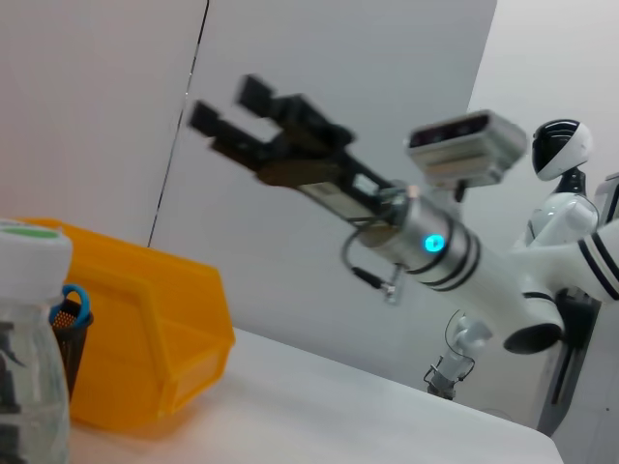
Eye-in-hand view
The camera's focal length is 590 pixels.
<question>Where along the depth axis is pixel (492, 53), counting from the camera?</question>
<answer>231.7 centimeters</answer>
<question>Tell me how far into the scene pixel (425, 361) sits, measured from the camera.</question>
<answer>239.6 centimeters</answer>
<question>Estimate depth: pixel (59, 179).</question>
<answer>65.3 centimeters</answer>
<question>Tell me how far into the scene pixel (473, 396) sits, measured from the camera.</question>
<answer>233.7 centimeters</answer>
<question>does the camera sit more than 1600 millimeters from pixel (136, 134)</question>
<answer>No</answer>
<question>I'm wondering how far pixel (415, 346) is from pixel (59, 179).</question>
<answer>196.2 centimeters</answer>
